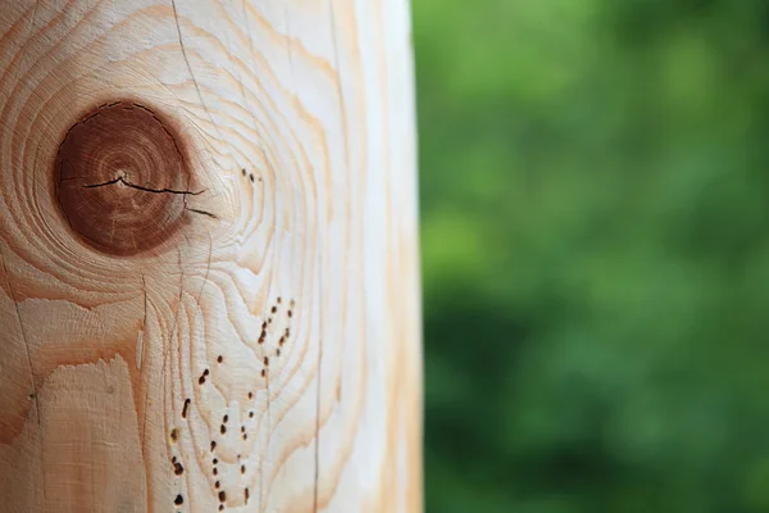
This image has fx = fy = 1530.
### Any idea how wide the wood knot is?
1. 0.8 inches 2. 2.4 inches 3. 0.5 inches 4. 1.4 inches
4

